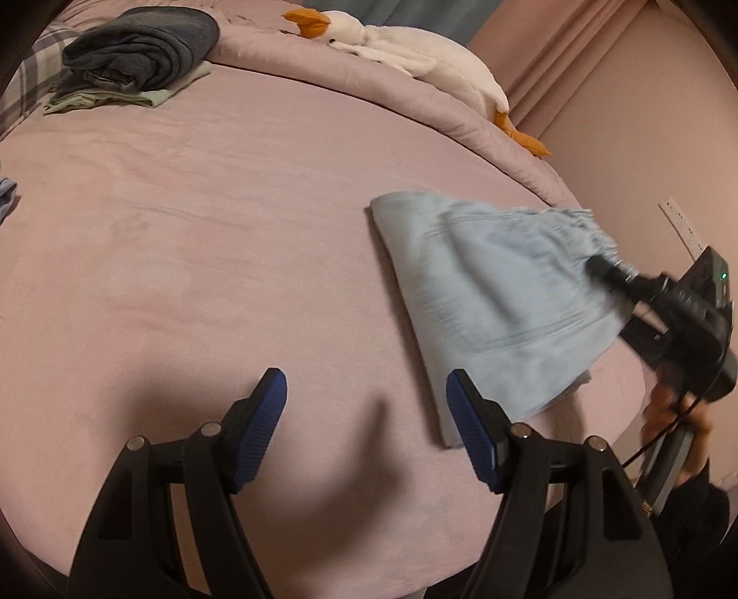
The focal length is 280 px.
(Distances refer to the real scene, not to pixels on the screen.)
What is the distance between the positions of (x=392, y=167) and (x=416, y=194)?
12.9 centimetres

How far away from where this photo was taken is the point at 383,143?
14.46 inches

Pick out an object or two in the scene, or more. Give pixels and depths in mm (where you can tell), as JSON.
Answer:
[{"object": "wall", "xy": [622, 138]}, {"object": "pink bed", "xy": [230, 231], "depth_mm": 176}, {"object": "white plush goose", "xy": [415, 51]}]

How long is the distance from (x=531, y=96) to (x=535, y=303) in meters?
1.634

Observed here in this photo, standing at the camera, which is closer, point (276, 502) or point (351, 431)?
point (276, 502)

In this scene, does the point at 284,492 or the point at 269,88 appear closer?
the point at 284,492

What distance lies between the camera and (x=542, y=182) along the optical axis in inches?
25.24

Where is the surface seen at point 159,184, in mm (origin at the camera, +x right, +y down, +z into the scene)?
(-167, -92, 164)

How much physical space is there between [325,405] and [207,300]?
0.296 feet

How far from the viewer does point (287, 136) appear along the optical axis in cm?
27.3

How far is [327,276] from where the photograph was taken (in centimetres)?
19.4

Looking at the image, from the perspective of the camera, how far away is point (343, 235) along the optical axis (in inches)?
8.79

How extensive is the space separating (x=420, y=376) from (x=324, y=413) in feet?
0.239

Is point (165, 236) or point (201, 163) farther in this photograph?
point (201, 163)

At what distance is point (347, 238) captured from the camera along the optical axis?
0.224 m

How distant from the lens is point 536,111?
3.698 ft

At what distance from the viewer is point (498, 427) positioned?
7.4 cm

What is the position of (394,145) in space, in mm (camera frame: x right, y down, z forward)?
(38, -230, 376)
